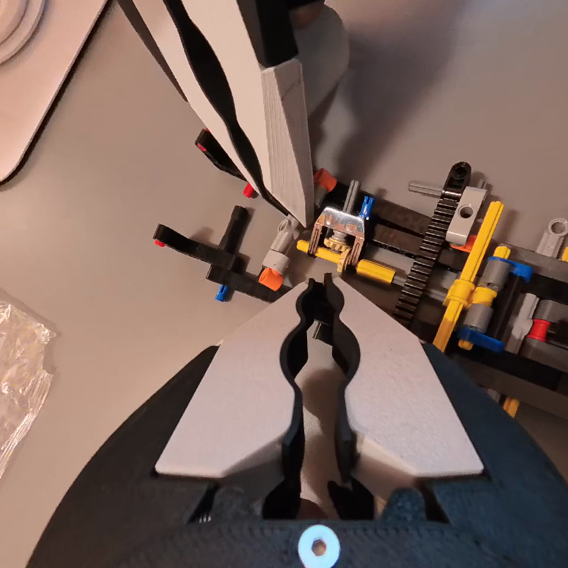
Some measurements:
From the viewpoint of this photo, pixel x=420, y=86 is 0.17 m away.
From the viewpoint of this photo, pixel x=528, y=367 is 0.11 m away.
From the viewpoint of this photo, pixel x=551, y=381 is 0.11 m away.
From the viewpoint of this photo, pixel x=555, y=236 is 0.12 m away.
